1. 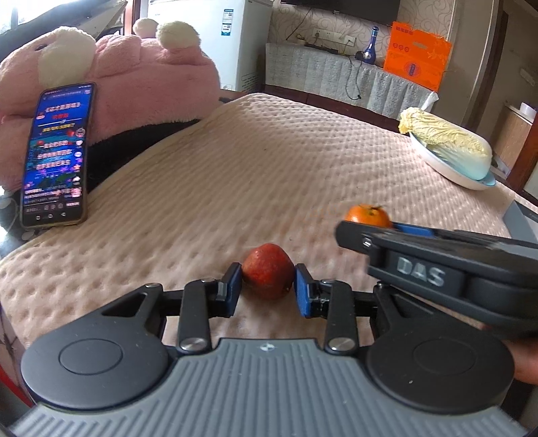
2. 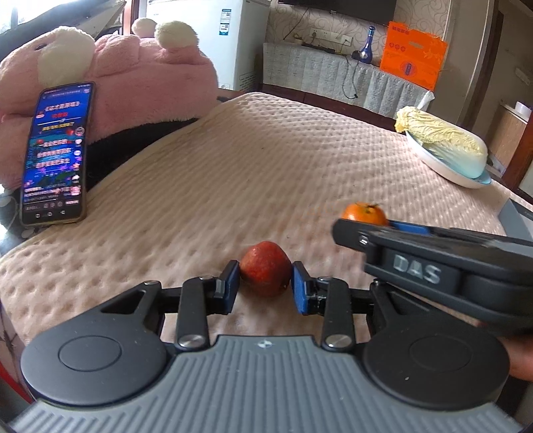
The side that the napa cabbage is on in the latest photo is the right.
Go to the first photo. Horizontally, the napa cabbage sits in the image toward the right.
